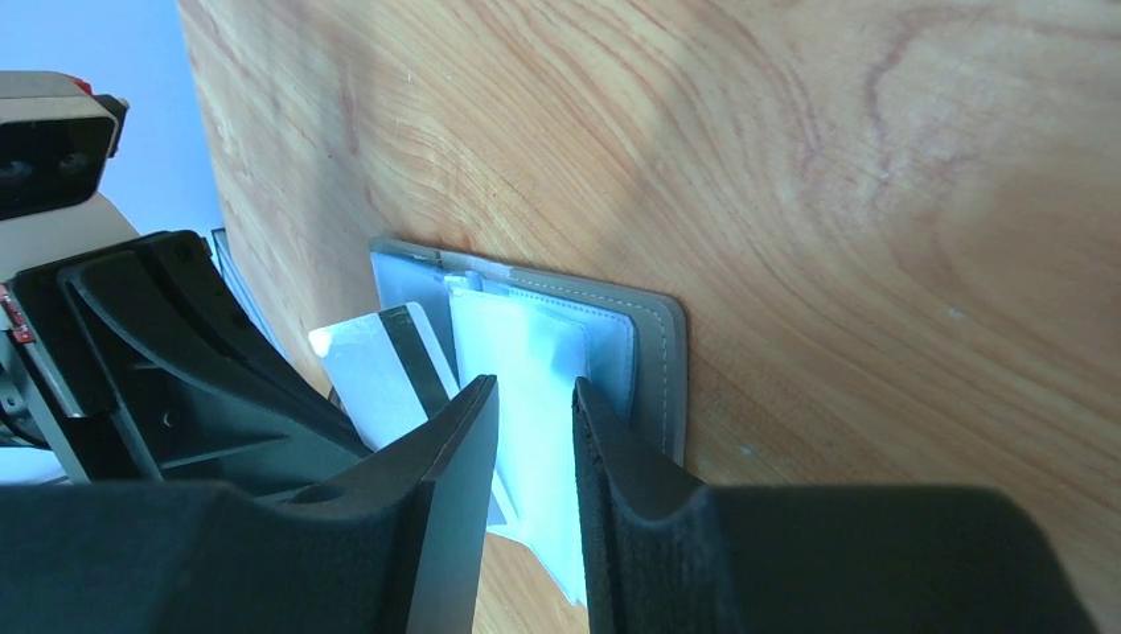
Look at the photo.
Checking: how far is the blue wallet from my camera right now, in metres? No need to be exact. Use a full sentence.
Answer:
Along the camera's viewing axis, the blue wallet is 0.16 m out.
